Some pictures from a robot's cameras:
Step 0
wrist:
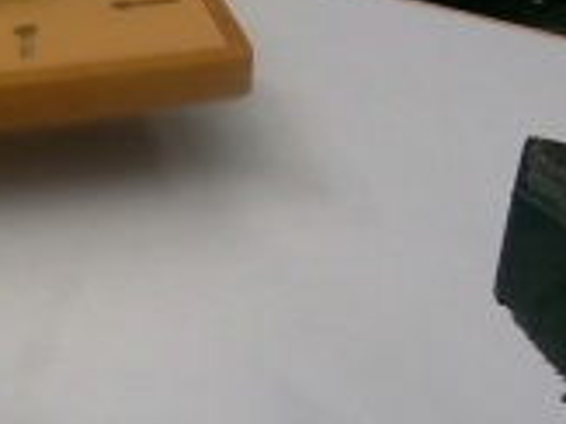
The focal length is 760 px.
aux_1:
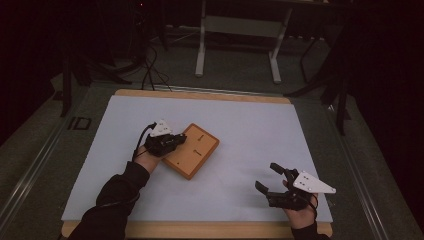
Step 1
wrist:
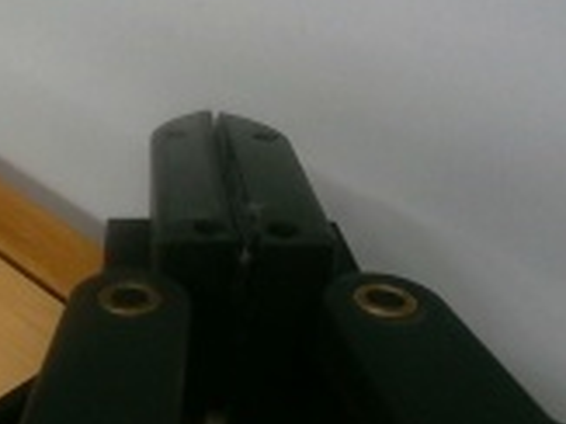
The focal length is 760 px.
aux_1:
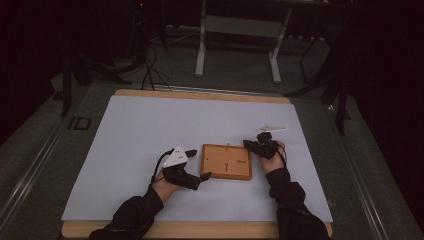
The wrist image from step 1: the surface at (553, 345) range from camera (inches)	4.9
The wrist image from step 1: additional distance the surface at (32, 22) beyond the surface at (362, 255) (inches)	0.9
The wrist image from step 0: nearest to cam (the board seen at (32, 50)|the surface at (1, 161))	board seen at (32, 50)
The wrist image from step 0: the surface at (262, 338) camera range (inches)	10.2
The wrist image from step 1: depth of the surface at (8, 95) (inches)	5.7
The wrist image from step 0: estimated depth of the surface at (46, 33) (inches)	11.4
